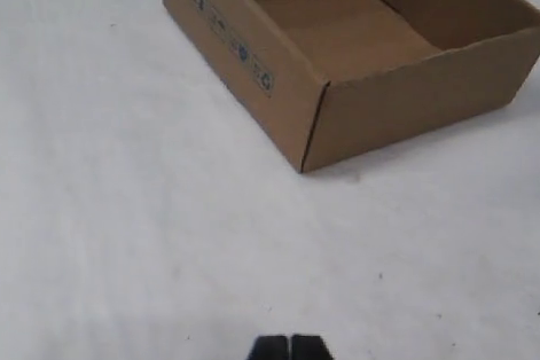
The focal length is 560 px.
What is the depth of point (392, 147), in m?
0.283
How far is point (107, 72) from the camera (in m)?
0.280
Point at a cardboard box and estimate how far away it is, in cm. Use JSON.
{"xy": [347, 64], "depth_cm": 32.1}
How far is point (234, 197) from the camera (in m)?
0.241
